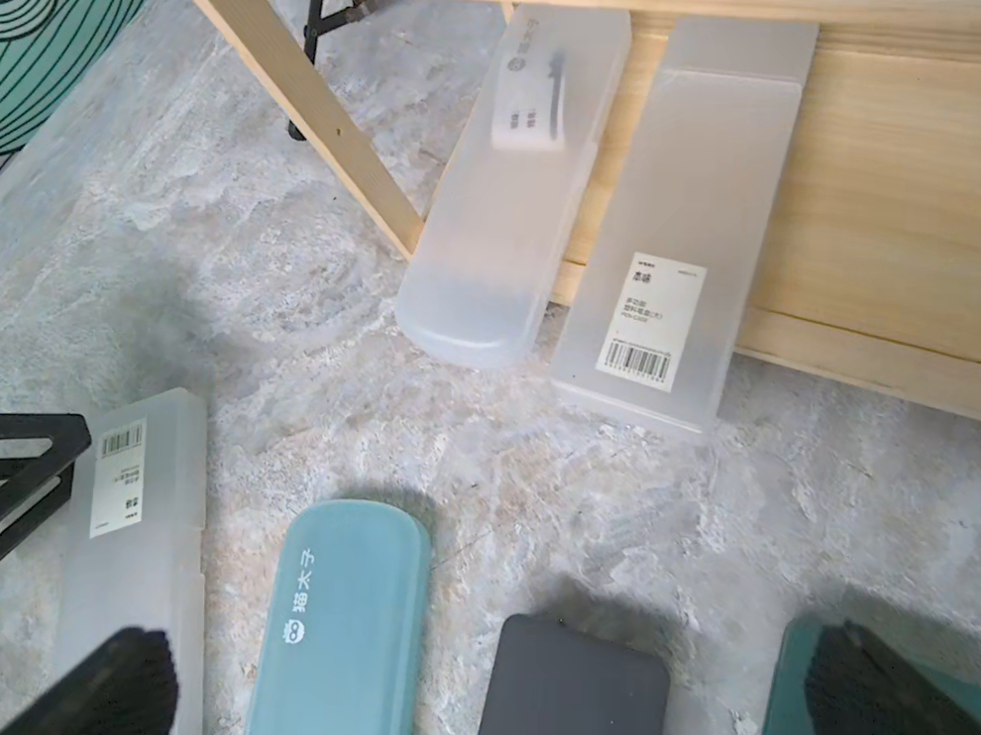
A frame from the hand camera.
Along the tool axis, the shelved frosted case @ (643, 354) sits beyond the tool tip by 17.4 centimetres.
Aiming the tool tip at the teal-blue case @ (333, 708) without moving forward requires 6.2 centimetres left and 19.4 centimetres down.
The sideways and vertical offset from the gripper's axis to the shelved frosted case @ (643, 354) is 6.8 centimetres right and 6.0 centimetres down.
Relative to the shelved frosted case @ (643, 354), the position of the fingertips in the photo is lower.
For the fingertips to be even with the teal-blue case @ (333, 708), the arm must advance 11.8 centimetres.
